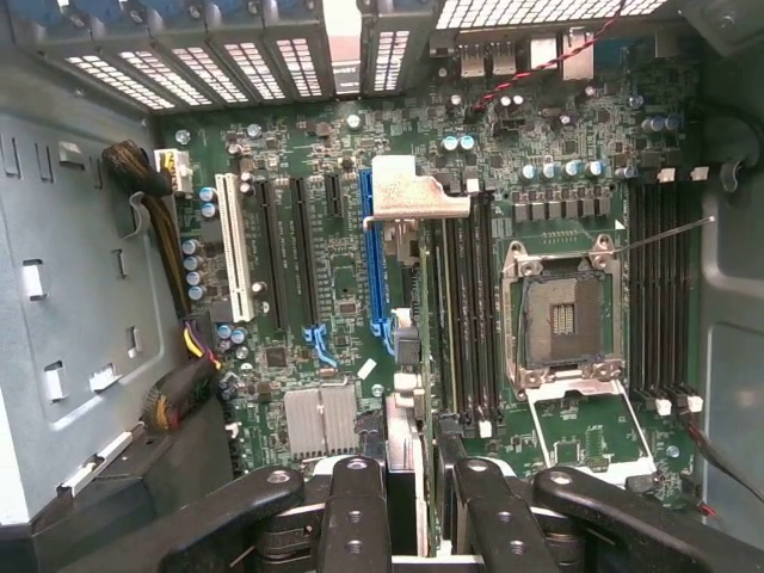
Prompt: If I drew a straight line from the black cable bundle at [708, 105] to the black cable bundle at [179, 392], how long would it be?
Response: Just about 33.9cm.

